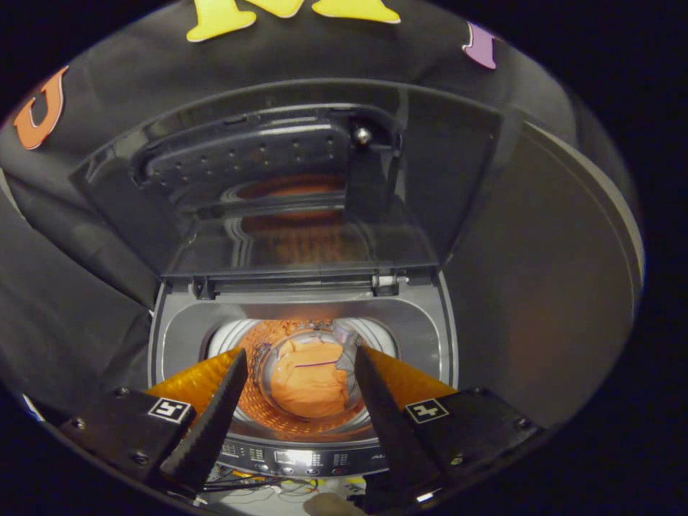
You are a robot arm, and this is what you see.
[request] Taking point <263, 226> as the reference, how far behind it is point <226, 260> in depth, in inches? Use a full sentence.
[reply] From the camera, point <226, 260> is more distant than point <263, 226> by 1.2 inches.
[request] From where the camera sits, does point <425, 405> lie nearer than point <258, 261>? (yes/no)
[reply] Yes.
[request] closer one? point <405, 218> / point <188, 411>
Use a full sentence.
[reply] Checking point <405, 218> against point <188, 411>, the one with less depth is point <188, 411>.
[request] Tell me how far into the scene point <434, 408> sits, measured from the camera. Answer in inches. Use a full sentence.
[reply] The distance between the lens and point <434, 408> is 2.7 inches.
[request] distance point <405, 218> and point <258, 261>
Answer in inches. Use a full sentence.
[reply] Between point <405, 218> and point <258, 261>, the distance is 5.4 inches.
